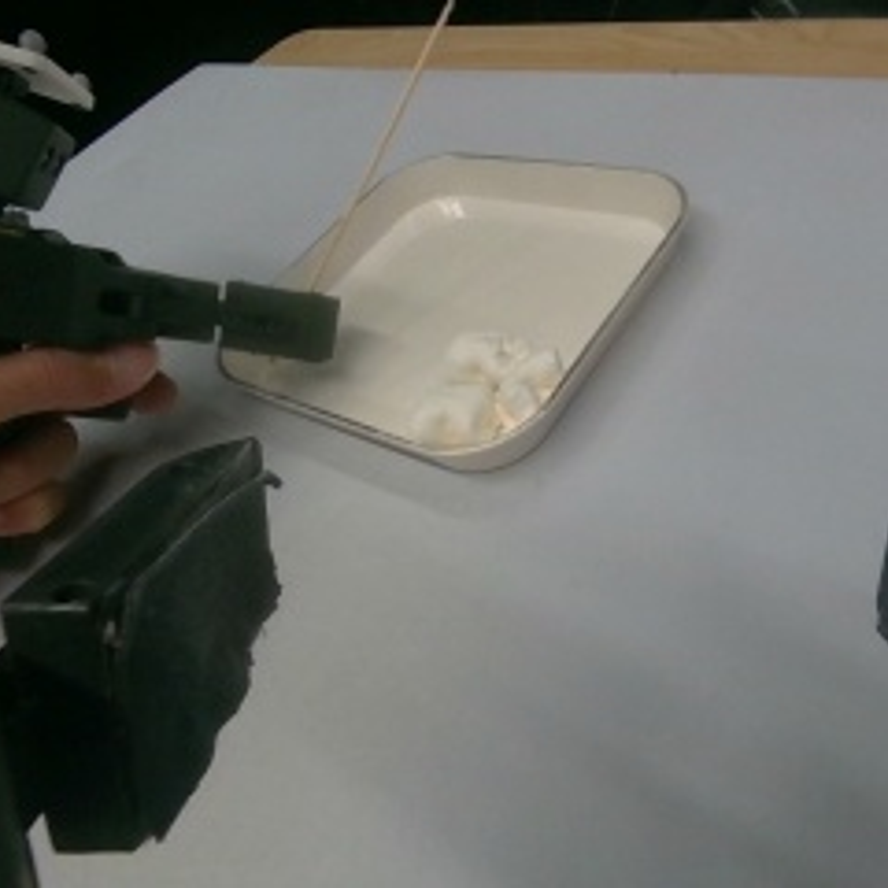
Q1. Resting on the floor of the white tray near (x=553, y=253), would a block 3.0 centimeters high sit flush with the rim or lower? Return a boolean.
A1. False

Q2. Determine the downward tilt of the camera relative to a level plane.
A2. 44 degrees

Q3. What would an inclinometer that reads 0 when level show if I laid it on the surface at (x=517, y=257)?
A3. 0 degrees

